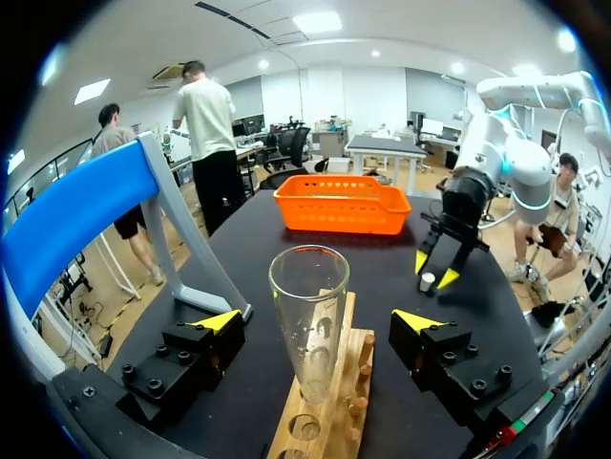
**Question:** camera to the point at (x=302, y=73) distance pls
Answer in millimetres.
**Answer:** 3870

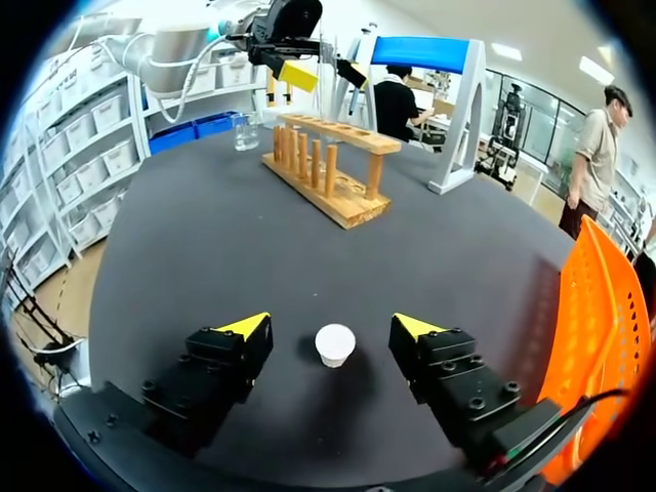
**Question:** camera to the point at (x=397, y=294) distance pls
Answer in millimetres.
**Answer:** 163

